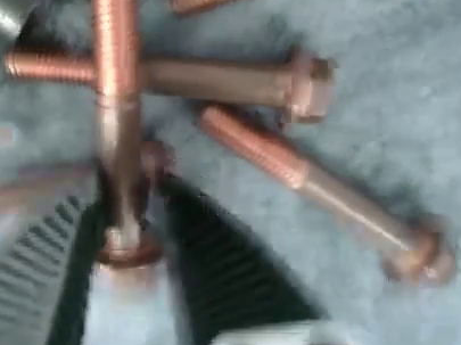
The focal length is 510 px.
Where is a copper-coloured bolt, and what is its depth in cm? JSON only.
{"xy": [418, 256], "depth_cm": 13.9}
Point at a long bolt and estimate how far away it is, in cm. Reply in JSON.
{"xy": [296, 85], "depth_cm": 12.0}
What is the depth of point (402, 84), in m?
0.13
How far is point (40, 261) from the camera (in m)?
0.10
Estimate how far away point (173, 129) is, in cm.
14.1
